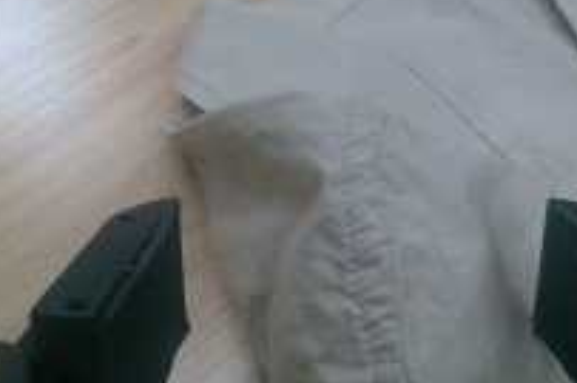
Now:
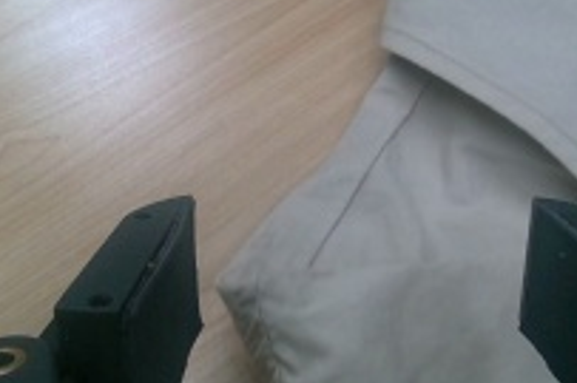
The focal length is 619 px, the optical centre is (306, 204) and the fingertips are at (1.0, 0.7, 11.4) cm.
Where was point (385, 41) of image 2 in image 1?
[176, 84]
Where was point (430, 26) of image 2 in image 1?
[212, 69]
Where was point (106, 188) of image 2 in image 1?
out of view
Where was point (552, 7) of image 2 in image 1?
[319, 47]
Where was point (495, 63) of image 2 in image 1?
[271, 105]
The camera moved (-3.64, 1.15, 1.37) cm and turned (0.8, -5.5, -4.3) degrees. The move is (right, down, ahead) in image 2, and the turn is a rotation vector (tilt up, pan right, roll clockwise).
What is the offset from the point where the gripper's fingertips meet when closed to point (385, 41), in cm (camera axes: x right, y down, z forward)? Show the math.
Match in image 1: (176, 84)
Lens distortion: small
Without the rotation = (176, 84) rotated by (-0.8, 5.5, 4.3) degrees = (246, 88)
Parallax in x = 246 - 385 = -139 px
Pixels from centre = 246 - 306 = -60 px
Depth = (focal length * move right - pixels from centre * move ahead) / parallax = (619 * (-3.64) - (-60) * 1.37) / (-139) = (-2253.16 - (-82.2)) / (-139) = -2170.96 / (-139) = 15.6 cm
Right of the camera = (x - centre x) * depth / focal length = (385 - 306) * 15.6 / 619 = 2.0 cm
Down from the camera = (y - centre y) * depth / focal length = (41 - 204) * 15.6 / 619 = -4.1 cm
From the fingertips = (right, down, depth) - fingertips = (2.0, -4.1, 15.6) - (1.0, 0.7, 11.4) = (1.0, -4.8, 4.2) cm
Is that point where the fingertips would close? no
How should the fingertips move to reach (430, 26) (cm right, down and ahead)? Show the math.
Match in image 1: (212, 69)
Lens distortion: small
Without the rotation = (212, 69) rotated by (-0.8, 5.5, 4.3) degrees = (282, 75)
Parallax in x = 282 - 430 = -148 px
Pixels from centre = 282 - 306 = -24 px
Depth = (focal length * move right - pixels from centre * move ahead) / parallax = (619 * (-3.64) - (-24) * 1.37) / (-148) = (-2253.16 - (-32.88)) / (-148) = -2220.28 / (-148) = 15.0 cm
Right of the camera = (x - centre x) * depth / focal length = (430 - 306) * 15.0 / 619 = 3.0 cm
Down from the camera = (y - centre y) * depth / focal length = (26 - 204) * 15.0 / 619 = -4.3 cm
From the fingertips = (right, down, depth) - fingertips = (3.0, -4.3, 15.0) - (1.0, 0.7, 11.4) = (2.0, -5.0, 3.6) cm
Is that point where the fingertips would close? no
